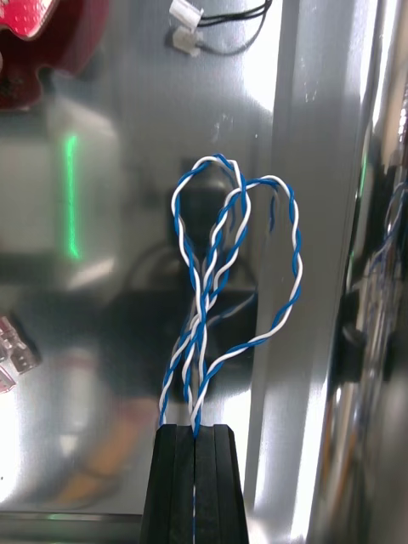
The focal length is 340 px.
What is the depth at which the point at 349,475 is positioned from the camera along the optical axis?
0.409 feet

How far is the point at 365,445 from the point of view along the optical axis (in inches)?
4.75

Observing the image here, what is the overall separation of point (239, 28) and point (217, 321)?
0.297 ft

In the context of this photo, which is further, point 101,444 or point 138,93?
point 101,444

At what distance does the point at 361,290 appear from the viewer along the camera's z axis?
0.368 ft

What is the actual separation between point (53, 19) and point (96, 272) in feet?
0.248

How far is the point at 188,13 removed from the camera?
89 mm

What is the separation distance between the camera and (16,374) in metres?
0.119

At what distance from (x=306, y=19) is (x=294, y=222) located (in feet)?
0.193

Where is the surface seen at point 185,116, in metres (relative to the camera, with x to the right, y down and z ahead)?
(-0.003, -0.047, 0.102)

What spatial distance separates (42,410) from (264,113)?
0.127 m

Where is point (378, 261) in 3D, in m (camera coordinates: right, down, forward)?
(0.059, -0.003, 0.109)

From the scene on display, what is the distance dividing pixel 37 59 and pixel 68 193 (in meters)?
0.039

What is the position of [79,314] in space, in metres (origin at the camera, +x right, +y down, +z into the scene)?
(-0.040, 0.015, 0.114)

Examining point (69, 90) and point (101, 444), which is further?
point (101, 444)

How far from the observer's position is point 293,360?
11.9cm

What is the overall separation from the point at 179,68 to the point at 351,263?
0.269 feet

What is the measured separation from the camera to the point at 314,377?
120 millimetres

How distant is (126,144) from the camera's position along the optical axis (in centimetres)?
10.3

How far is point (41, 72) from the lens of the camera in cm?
9.9
